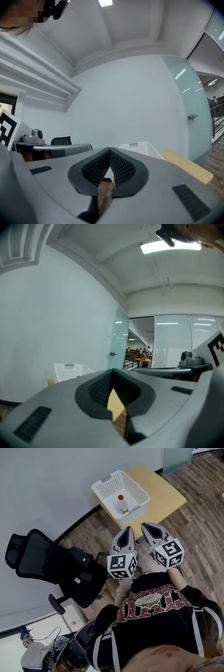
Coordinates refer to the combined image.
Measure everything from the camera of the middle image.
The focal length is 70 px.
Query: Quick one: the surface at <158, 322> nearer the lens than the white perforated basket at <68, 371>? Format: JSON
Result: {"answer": false}
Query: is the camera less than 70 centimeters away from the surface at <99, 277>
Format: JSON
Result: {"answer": false}
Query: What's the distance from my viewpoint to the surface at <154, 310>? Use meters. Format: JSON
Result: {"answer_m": 1.90}
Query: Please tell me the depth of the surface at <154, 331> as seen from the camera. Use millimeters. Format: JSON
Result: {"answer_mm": 1783}
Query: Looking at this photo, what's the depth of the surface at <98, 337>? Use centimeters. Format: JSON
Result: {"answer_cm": 131}
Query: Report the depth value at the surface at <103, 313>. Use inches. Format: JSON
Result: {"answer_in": 55}
